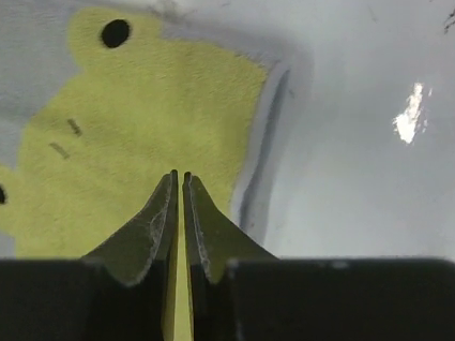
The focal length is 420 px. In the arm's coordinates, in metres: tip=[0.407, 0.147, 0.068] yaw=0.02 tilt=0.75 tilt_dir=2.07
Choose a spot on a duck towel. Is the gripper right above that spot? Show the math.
Duck towel: at (50, 105)
Spot straight below the gripper: (217, 155)
Offset right in the picture ≈ -0.092 m
Offset up in the picture ≈ 0.018 m
Picture right, in the arm's axes = (cos(yaw), sin(yaw)) = (cos(0.02), sin(0.02)) = (1.000, 0.020)
Picture up, in the arm's axes = (-sin(yaw), cos(yaw)) = (-0.020, 1.000)
Move = offset right × picture right + offset up × picture up = -0.092 × (1.000, 0.020) + 0.018 × (-0.020, 1.000) = (-0.092, 0.016) m
Target = tip + move = (0.407, 0.147) + (-0.092, 0.016) = (0.315, 0.163) m
Length of the move = √((-0.092)² + 0.016²) = 0.093 m
Lined up (within 0.02 m)? 0.093 ≥ 0.02, so no
